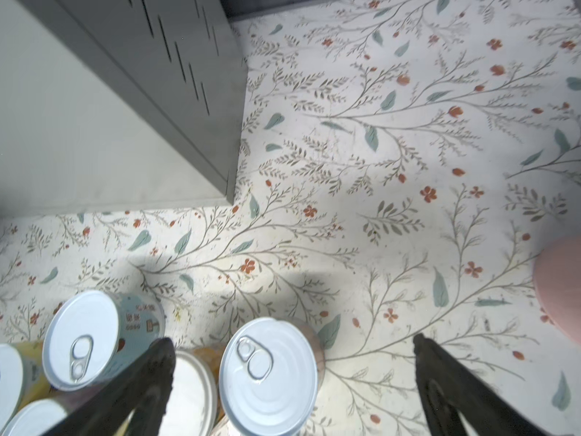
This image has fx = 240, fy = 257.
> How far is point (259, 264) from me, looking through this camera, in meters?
Its depth is about 0.273 m.
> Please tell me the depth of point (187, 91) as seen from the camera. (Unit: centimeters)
21.7 cm.
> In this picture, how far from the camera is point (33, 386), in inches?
8.9 in.
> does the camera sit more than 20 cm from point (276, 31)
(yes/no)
Yes.
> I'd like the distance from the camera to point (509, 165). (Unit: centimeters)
That's 24.7 cm.
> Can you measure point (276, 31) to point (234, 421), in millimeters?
My estimate is 463 mm.
